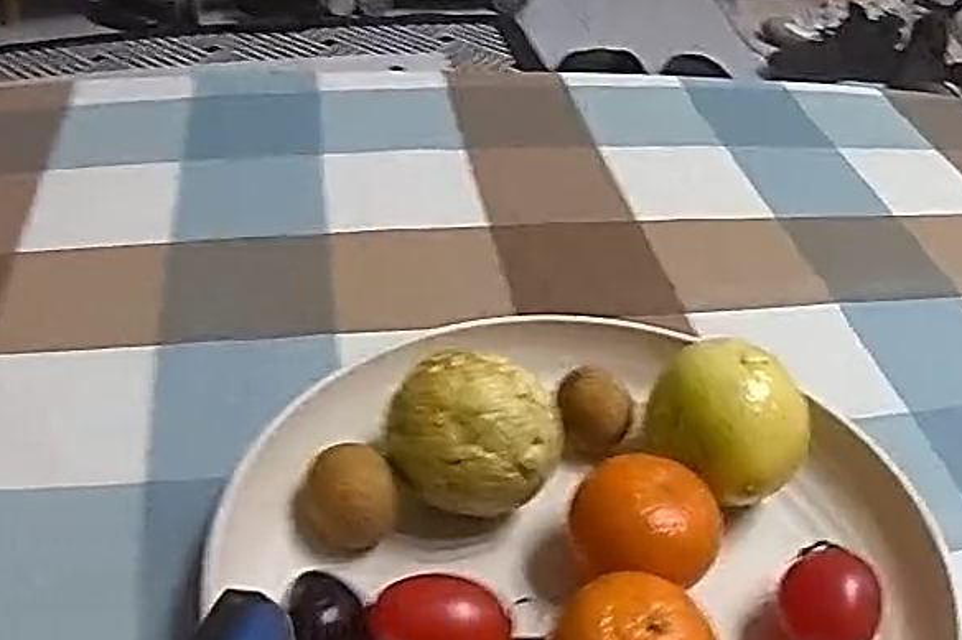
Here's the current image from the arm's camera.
Working up from the photo's lower edge, would the oblong tomato at (437, 624) be met later than the lumpy yellow fruit at (475, 430)?

no

To move the yellow-green citrus away from the middle of the image, do I slide it left or right?

right

To pass between the round tomato at (827, 602) and the lumpy yellow fruit at (475, 430) without going around either, which side of the round tomato at (827, 602) should the fingers skim past, left or right?

left

Cropping steadily from the left border, which object starts losing pixels first: the lumpy yellow fruit at (475, 430) or the yellow-green citrus?

the lumpy yellow fruit

Once the picture is rotated 180 degrees, which would have the larger top-origin y pixel value, the yellow-green citrus or the round tomato at (827, 602)?

the yellow-green citrus

Suppose someone exchanges the positions of the oblong tomato at (437, 624) and the round tomato at (827, 602); where would the oblong tomato at (437, 624) sit relative to the round tomato at (827, 602) in the photo, right or left?

right

